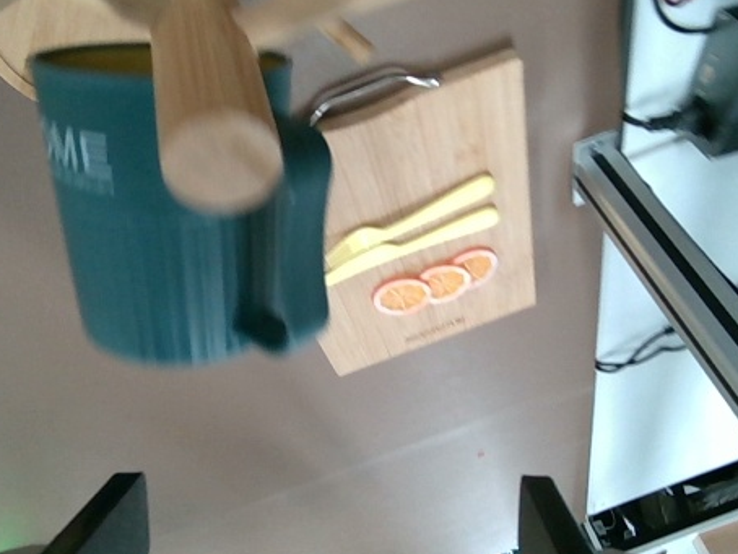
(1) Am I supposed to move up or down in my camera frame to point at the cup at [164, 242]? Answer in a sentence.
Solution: In image space, the end effector points at the cup at [164, 242] after moving up.
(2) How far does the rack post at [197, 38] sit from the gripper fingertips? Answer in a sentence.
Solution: The distance separating the rack post at [197, 38] from the fingertips is 12.0 cm.
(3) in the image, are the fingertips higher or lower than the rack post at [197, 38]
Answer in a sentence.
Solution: In the image, the fingertips appear lower than the rack post at [197, 38].
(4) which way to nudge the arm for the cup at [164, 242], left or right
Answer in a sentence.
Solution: Horizontally, the cup at [164, 242] is offset from the gripper to the left.
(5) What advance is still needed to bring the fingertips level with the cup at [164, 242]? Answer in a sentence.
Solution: The gripper's remaining advance to be level with the cup at [164, 242] is 0.7 cm.
